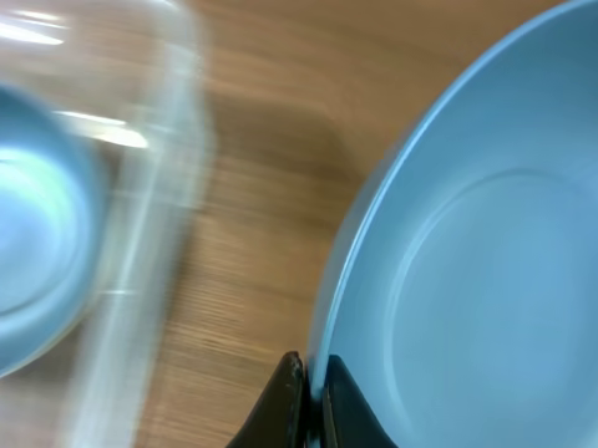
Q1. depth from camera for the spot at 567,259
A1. Around 13.3 cm.

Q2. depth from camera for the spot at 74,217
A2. Around 32.1 cm.

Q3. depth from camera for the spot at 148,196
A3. Around 32.8 cm.

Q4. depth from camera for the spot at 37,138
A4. Around 30.2 cm.

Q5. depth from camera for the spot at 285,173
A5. Around 33.5 cm.

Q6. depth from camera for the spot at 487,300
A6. Around 12.8 cm.

